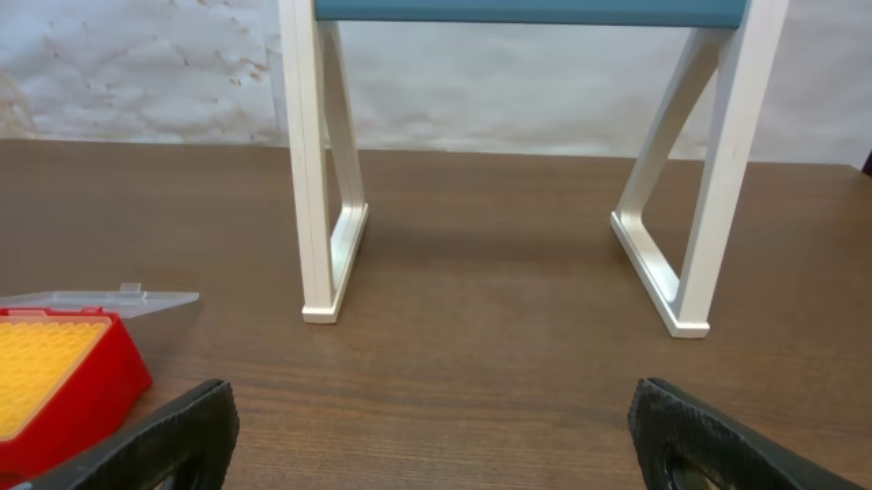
**Question:** Tell me whether the stand at (312, 204) is left or right of the end effector.
A. right B. left
**Answer:** B.

**Question:** How far is the box at (56, 368) from the end of the gripper fingers?
A. 0.25 m B. 0.45 m
**Answer:** A.

**Question:** How far forward of the tool tip is the stand at (312, 204), along the tool axis?
A. 0.22 m B. 0.13 m
**Answer:** A.

